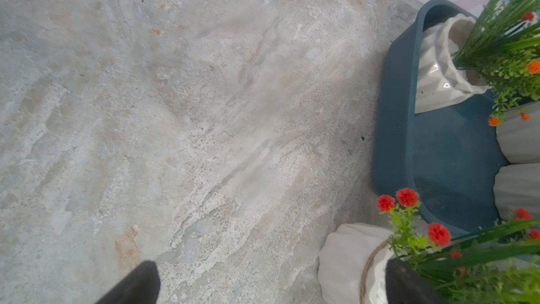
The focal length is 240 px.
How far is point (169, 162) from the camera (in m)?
0.227
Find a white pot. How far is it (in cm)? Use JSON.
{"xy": [445, 88], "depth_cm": 26.7}
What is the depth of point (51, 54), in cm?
21.4
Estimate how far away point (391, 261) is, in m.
0.092
